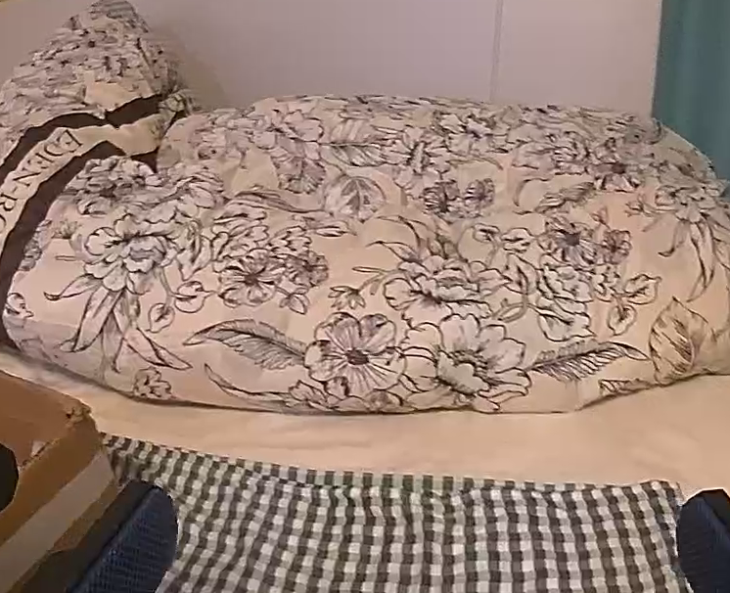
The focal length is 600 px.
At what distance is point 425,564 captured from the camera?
1.476ft

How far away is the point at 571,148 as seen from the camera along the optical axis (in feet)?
2.522

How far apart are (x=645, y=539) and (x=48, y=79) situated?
1.096 metres

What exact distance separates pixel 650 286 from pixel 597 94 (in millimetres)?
658

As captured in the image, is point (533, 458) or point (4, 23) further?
point (4, 23)

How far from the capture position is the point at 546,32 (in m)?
1.102

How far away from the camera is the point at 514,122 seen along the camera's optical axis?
83.4cm

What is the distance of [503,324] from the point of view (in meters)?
0.616

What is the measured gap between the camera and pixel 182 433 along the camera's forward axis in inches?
24.81

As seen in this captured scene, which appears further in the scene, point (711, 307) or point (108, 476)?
point (711, 307)

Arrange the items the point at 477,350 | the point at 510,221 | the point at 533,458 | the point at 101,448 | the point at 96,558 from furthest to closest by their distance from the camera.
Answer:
1. the point at 510,221
2. the point at 477,350
3. the point at 533,458
4. the point at 101,448
5. the point at 96,558

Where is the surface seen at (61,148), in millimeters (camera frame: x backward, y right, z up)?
(-750, -427, 206)

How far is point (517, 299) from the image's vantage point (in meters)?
0.628

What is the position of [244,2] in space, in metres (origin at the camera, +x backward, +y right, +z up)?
(-1.229, -0.284, 0.658)

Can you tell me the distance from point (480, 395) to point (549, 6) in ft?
2.829

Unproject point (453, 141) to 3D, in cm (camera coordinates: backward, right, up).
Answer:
(-82.3, 12.1, 21.8)

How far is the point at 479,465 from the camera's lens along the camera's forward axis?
565 millimetres

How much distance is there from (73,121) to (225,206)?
0.317 m

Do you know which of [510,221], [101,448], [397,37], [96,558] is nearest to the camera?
[96,558]

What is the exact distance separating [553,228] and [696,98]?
735 mm

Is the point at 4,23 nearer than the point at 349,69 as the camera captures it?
No

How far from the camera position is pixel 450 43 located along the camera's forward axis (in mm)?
1164

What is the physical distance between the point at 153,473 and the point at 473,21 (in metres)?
1.025
